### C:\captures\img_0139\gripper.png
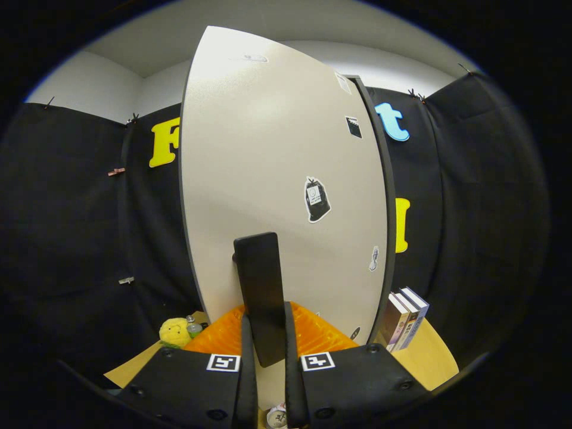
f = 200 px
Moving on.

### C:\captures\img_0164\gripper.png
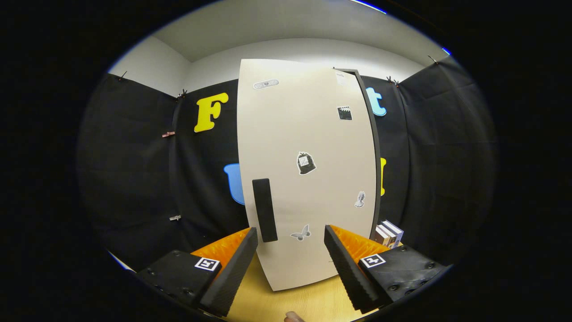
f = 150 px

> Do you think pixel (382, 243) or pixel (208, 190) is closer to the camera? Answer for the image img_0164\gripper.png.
pixel (382, 243)
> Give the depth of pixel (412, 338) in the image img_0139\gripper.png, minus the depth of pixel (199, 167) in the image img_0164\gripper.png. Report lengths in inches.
-17.3 in
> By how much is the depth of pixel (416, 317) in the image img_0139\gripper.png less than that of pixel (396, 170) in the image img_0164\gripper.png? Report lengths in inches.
17.3 in
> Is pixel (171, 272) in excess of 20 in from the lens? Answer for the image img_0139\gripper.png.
yes
